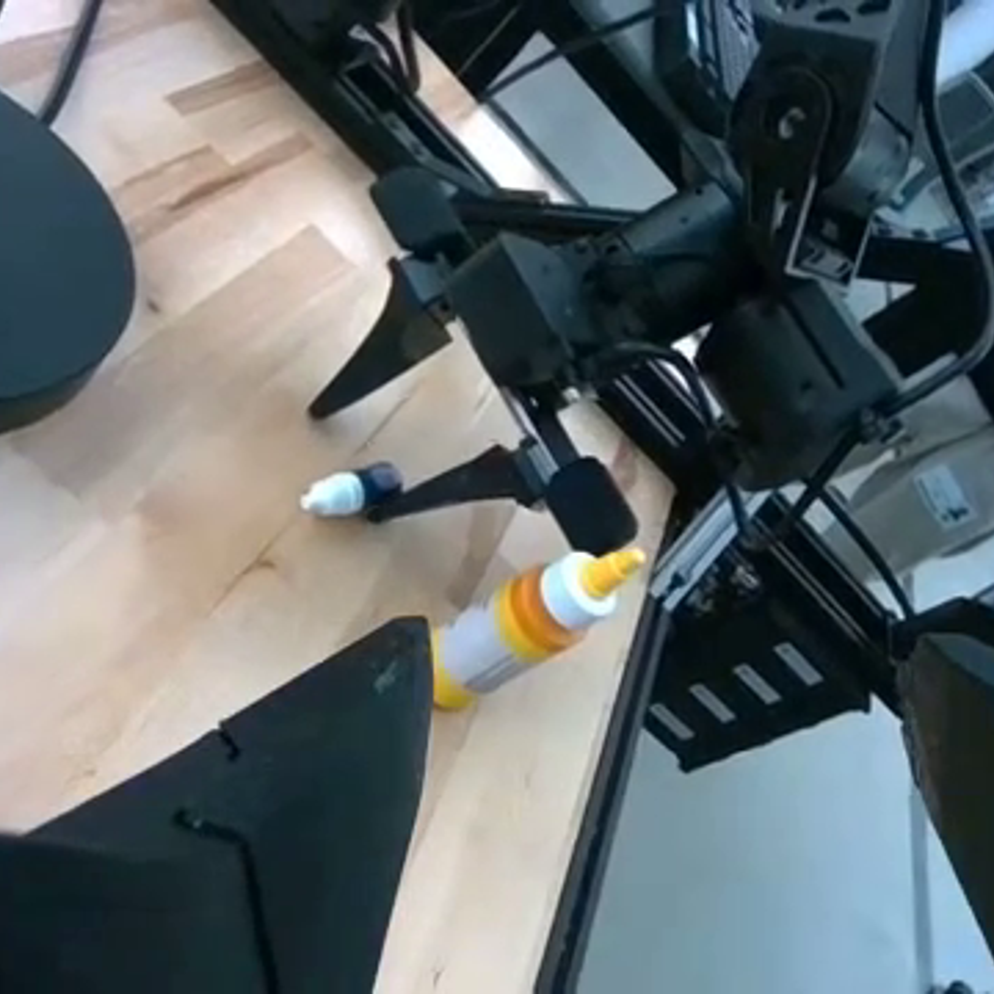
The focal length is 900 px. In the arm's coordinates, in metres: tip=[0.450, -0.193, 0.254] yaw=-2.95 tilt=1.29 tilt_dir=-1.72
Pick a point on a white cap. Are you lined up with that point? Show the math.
White cap: at (332, 498)
Going straight down, the gripper lands: left of the picture
Error right in the picture ≈ 0.051 m
Error up in the picture ≈ 0.204 m
Picture right, in the arm's axes = (cos(yaw), sin(yaw)) = (cos(-2.95), sin(-2.95)) = (-0.982, -0.190)
Picture up, in the arm's axes = (-sin(yaw), cos(yaw)) = (0.190, -0.982)
Move = error right · picture right + error up · picture up = 0.051 · (-0.982, -0.190) + 0.204 · (0.190, -0.982) = (-0.011, -0.210) m
Goal = tip + move = (0.450, -0.193) + (-0.011, -0.210) = (0.439, -0.403) m
Length of the move = √((-0.011)² + (-0.210)²) = 0.210 m
Lined up (within 0.02 m)? 0.210 ≥ 0.02, so no
